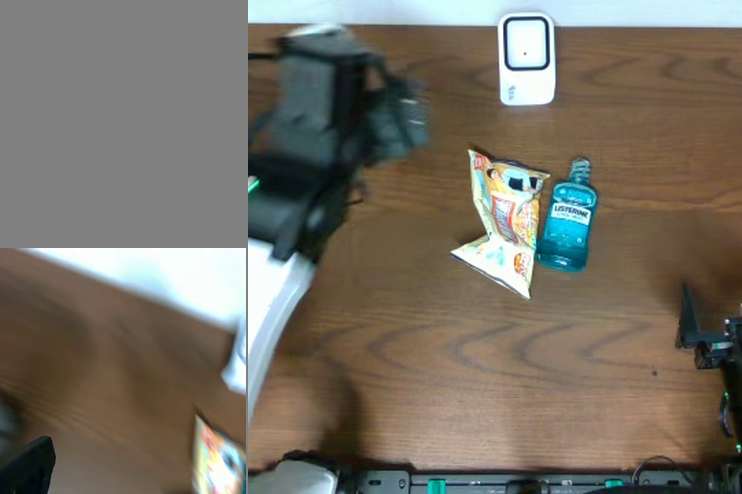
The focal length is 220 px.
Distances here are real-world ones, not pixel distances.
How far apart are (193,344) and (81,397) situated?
10.51 inches

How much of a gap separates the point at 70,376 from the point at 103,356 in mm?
74

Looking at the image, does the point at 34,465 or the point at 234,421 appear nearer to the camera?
the point at 34,465

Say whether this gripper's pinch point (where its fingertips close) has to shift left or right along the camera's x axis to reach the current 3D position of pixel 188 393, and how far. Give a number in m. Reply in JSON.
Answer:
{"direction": "right", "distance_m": 0.119}

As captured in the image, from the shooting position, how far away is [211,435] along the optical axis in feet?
1.33

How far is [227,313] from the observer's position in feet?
1.54

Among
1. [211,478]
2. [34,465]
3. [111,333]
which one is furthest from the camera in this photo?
[111,333]

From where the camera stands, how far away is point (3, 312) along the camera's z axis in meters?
0.49

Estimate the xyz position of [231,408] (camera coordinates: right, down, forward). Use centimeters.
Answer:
(22.6, 8.0, 43.3)

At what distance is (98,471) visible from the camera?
1.255ft

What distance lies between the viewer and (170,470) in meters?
0.39

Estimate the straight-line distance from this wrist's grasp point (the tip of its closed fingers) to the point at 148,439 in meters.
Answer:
0.33

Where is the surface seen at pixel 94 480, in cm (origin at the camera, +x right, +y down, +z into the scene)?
(-4.5, 18.1, 37.8)

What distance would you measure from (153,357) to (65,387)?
183 mm

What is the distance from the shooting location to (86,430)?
1.337 feet

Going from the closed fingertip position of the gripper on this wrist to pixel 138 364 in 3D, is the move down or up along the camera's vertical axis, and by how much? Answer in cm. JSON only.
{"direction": "up", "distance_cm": 4.7}

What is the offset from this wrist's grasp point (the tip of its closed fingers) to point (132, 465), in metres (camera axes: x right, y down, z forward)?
(0.003, 0.130, 0.294)

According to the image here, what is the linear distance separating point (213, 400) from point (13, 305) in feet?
1.50

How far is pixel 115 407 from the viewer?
426 mm

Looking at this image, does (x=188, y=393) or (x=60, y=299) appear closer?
(x=188, y=393)

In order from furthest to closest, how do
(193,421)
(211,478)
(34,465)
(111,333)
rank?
(111,333), (193,421), (211,478), (34,465)

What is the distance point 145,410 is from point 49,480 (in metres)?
0.33

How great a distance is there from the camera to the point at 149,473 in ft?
1.26

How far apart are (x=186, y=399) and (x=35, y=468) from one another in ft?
1.25

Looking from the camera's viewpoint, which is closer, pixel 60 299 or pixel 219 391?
pixel 219 391

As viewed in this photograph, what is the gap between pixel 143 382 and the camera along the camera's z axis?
0.45 m

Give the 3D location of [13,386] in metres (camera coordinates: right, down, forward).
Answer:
(-0.192, 0.027, 0.431)
